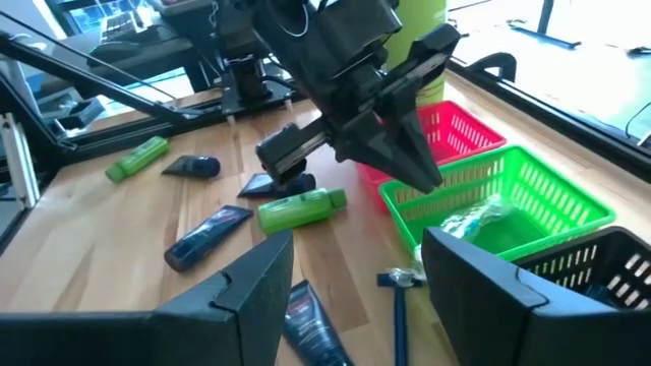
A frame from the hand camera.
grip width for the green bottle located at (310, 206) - 3.1 cm
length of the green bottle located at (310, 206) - 9.6 cm
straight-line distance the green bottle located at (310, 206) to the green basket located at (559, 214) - 23.3 cm
